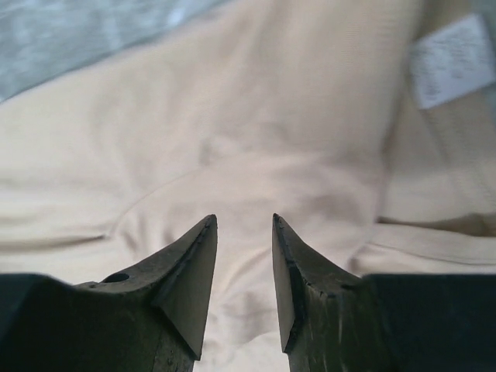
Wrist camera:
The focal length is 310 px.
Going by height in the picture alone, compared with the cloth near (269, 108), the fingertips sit lower.
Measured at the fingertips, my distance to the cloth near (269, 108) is 3 inches.
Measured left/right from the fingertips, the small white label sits 4 inches right.
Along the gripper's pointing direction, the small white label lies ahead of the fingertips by 2 inches.
